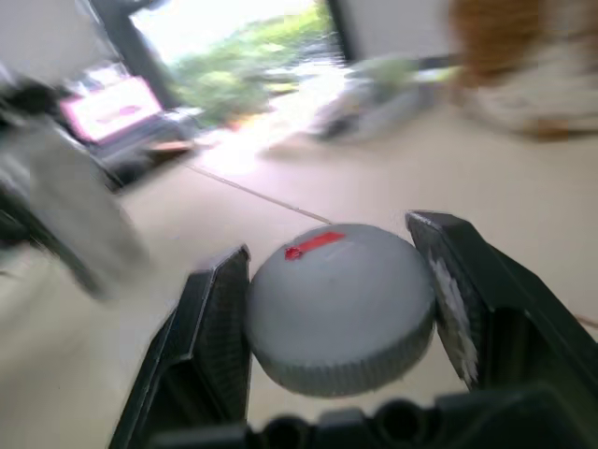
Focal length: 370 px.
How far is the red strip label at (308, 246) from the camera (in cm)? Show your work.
Actual size: about 1.7 cm
Edge pixels: (285, 256), (342, 234)
Size in pixels = sqrt((342 - 285)^2 + (256 - 234)^2) = 61 px
Depth = focal length * actual size / size in pixels = 370 * 1.7 / 61 = 10.3 cm
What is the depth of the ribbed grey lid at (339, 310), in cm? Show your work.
Actual size: about 4.1 cm
Edge pixels: (247, 310), (433, 310)
Size in pixels = 433 - 247 = 186 px
Depth = focal length * actual size / size in pixels = 370 * 4.1 / 186 = 8.2 cm
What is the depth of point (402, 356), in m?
0.072
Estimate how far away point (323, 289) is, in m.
0.083
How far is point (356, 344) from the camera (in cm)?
7.2
